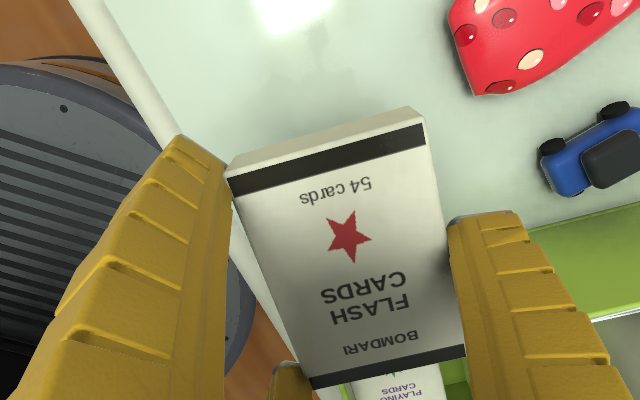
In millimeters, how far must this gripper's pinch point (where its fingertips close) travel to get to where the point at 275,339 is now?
798

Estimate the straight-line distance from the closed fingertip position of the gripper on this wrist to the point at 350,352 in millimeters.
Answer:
30

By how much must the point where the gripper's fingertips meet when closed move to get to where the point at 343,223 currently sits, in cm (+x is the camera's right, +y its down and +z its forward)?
(0.6, -1.8, -1.7)

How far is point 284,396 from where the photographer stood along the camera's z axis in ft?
0.433

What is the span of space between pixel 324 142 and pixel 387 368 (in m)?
0.086

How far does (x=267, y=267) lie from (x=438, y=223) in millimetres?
55

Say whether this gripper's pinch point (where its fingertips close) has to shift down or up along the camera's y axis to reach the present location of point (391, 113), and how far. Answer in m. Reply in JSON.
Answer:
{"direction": "up", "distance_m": 0.052}

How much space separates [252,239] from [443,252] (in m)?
0.060

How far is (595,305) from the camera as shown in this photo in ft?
0.616

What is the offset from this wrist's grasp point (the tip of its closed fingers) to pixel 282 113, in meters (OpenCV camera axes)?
(-0.023, -0.077, 0.097)

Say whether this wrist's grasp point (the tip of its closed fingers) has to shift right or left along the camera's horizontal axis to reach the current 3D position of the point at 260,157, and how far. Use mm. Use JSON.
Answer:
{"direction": "left", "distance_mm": 19}

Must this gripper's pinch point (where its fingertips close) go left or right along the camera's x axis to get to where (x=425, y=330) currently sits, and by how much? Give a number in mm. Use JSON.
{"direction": "right", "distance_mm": 36}

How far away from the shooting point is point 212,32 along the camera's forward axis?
0.699ft

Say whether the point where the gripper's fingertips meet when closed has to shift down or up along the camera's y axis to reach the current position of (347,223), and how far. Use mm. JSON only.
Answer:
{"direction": "up", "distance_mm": 18}

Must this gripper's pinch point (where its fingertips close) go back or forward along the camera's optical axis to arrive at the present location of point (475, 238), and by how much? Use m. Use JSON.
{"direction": "back", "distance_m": 0.021}

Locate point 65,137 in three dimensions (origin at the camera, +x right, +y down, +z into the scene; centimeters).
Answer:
(-29.1, -7.1, 44.0)

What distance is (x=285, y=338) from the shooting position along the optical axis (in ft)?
1.006

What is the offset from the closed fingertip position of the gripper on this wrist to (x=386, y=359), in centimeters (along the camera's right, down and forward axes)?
(2.3, 3.2, 0.4)

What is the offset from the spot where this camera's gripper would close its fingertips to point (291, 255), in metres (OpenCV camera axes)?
(-0.010, -0.008, -0.013)

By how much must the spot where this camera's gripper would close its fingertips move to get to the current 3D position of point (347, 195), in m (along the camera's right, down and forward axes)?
(0.007, -0.027, -0.021)
